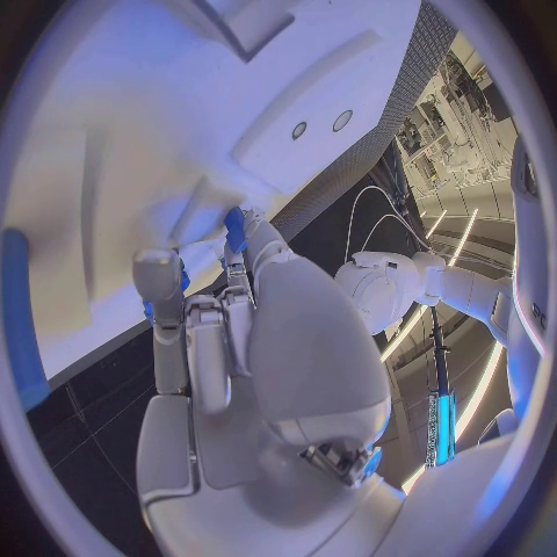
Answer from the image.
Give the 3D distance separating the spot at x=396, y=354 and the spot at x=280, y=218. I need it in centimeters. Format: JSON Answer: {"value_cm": 378.0}
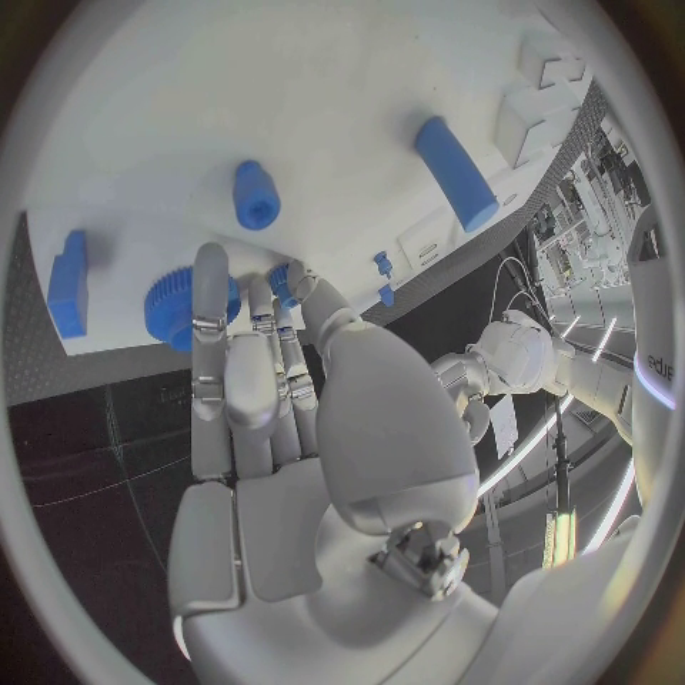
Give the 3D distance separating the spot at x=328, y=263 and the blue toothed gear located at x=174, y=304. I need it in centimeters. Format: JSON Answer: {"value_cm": 11.2}
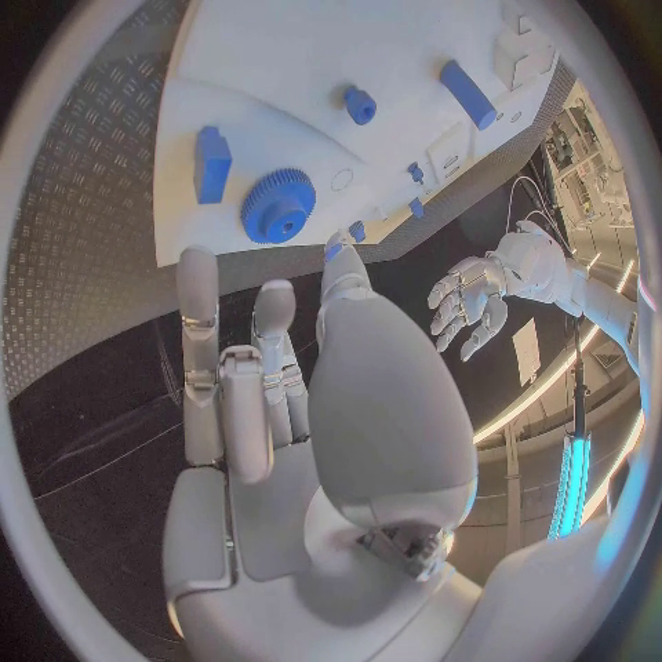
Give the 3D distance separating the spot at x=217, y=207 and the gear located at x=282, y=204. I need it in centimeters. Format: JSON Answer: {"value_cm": 4.7}
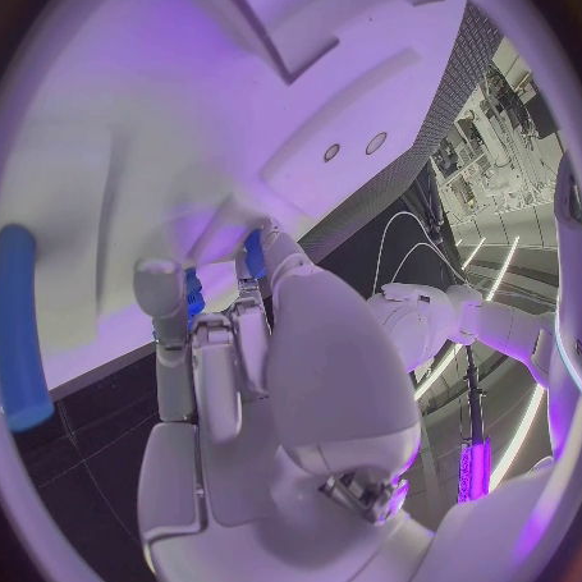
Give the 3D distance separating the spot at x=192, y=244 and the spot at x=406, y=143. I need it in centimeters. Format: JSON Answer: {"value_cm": 23.2}
